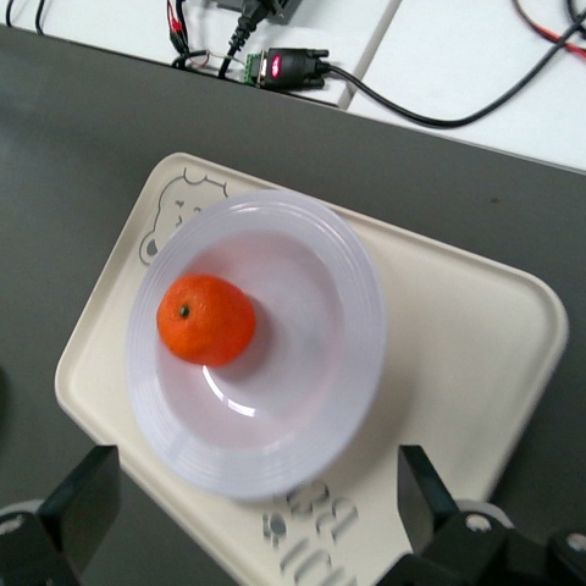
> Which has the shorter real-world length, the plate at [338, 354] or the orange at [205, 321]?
orange
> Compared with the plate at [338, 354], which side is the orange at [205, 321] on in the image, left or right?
left
